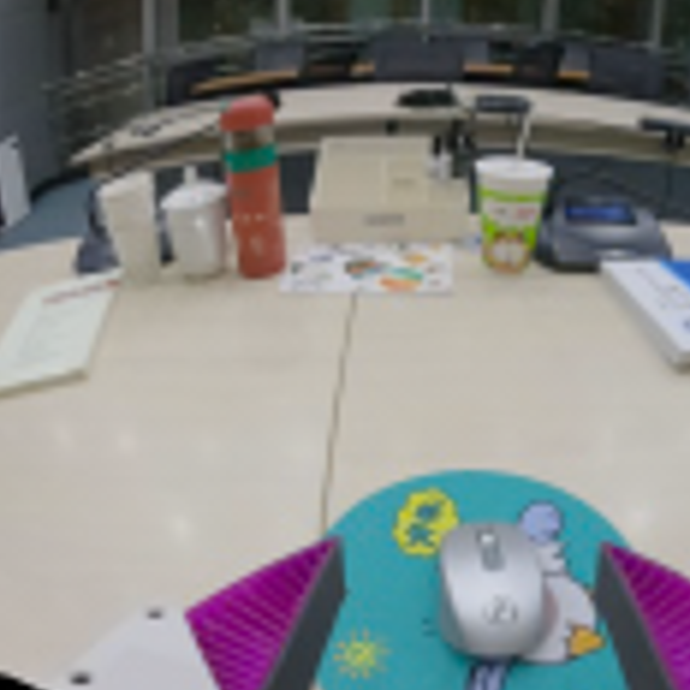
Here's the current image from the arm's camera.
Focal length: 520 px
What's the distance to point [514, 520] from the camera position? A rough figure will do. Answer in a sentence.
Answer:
It's roughly 33 centimeters from the lens.
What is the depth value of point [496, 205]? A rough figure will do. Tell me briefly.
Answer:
57 centimeters or so.
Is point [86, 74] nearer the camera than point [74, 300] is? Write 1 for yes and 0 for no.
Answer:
0
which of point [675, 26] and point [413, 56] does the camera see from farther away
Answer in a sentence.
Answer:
Point [675, 26] is further.
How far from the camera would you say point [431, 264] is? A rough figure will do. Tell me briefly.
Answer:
Roughly 66 centimeters.
